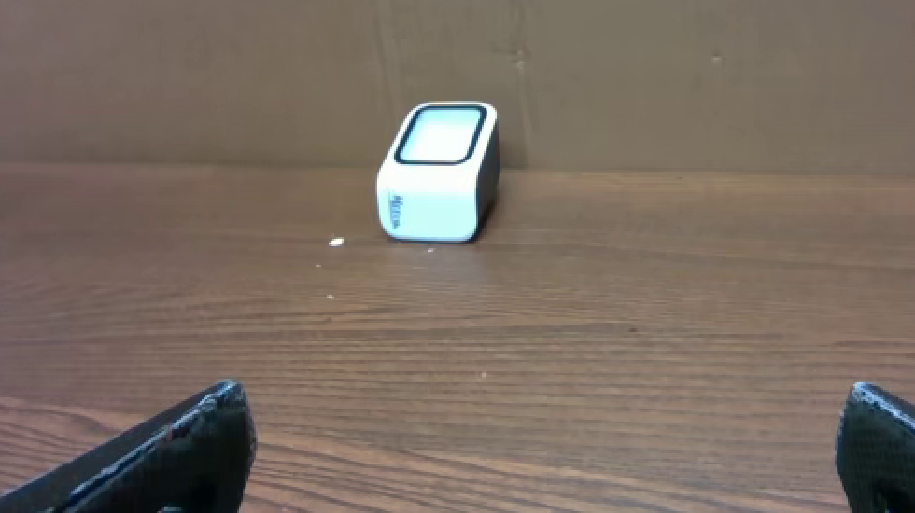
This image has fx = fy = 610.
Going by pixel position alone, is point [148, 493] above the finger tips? No
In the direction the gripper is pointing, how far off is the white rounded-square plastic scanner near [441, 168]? 40.9 centimeters
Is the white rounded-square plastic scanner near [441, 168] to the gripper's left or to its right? Left
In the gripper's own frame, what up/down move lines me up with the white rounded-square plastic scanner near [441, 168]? Down by 12.5 centimeters
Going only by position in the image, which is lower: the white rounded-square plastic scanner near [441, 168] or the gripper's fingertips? The gripper's fingertips
